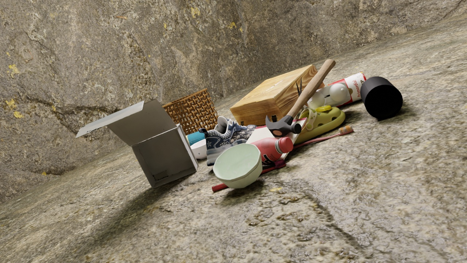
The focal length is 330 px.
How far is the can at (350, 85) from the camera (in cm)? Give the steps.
Opposite edges: (328, 85), (362, 72)
Physical span parallel to the image plane ~ 12.2 cm
Span in pixels = sqrt((362 - 328)**2 + (85 - 72)**2) = 36 px
Distance from the camera = focal length * physical span / span in pixels = 330 * 12.2 / 36 = 111.8 cm
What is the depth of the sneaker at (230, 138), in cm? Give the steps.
Opposite edges: (206, 161), (256, 125)
Physical span parallel to the image plane ~ 19.5 cm
Span in pixels = sqrt((256 - 206)**2 + (161 - 125)**2) = 62 px
Distance from the camera = focal length * physical span / span in pixels = 330 * 19.5 / 62 = 103.8 cm
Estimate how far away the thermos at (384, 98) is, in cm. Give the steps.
Opposite edges: (380, 76), (380, 120)
Physical span parallel to the image plane ~ 11.8 cm
Span in pixels = 120 - 76 = 44 px
Distance from the camera = focal length * physical span / span in pixels = 330 * 11.8 / 44 = 88.5 cm
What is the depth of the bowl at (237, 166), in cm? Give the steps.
Opposite edges: (213, 165), (262, 165)
Physical span parallel to the image plane ~ 11.4 cm
Span in pixels = 262 - 213 = 49 px
Distance from the camera = focal length * physical span / span in pixels = 330 * 11.4 / 49 = 76.8 cm
